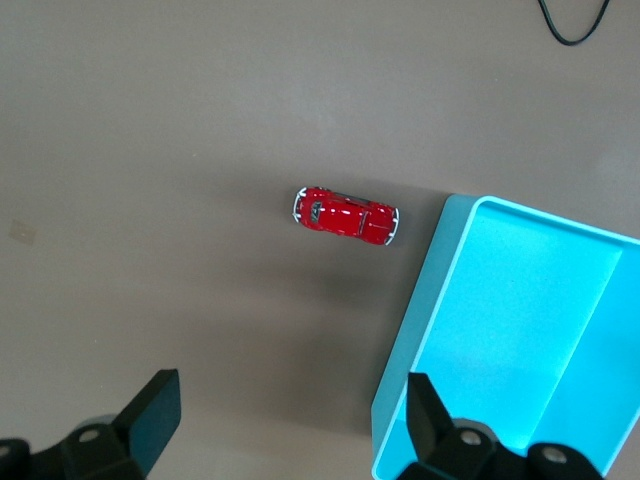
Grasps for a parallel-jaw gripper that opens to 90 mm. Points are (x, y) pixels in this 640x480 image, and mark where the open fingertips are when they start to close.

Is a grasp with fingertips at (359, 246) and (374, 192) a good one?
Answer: Yes

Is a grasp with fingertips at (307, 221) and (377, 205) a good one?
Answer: No

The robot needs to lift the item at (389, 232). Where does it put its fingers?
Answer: [[338, 239], [352, 187]]

